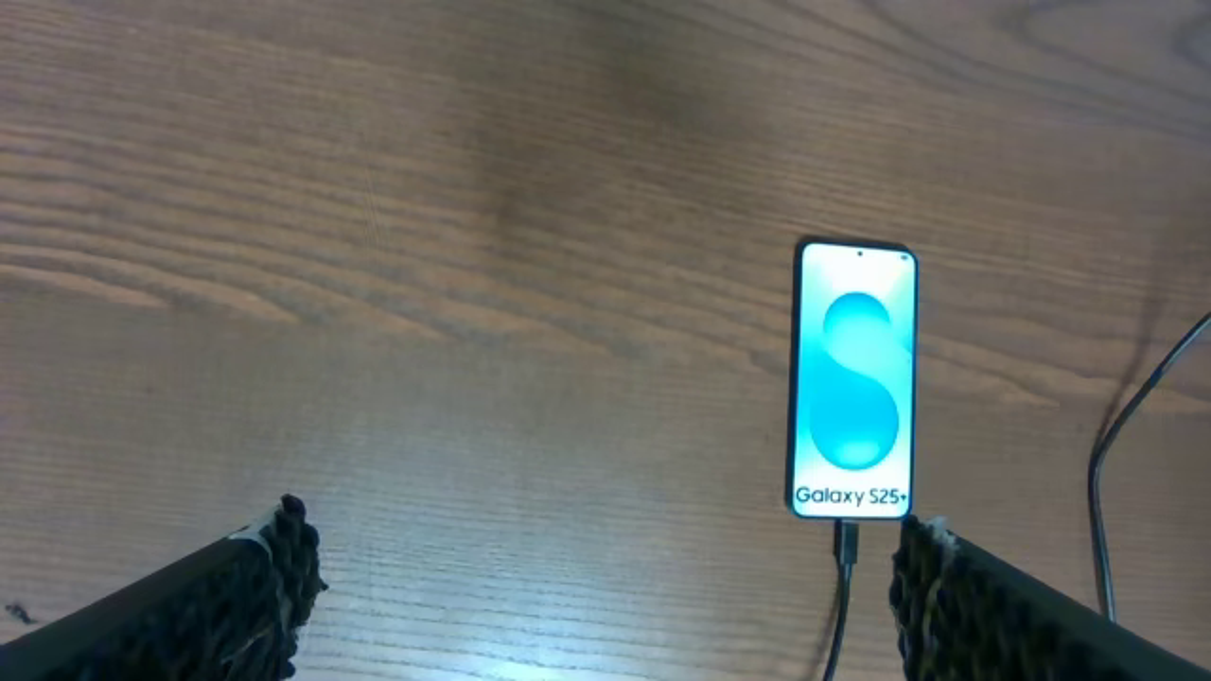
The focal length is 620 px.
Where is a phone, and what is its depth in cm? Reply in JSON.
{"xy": [852, 422], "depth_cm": 35.1}
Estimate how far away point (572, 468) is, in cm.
32.8
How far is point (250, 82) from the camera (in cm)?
31.0
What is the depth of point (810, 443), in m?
0.348
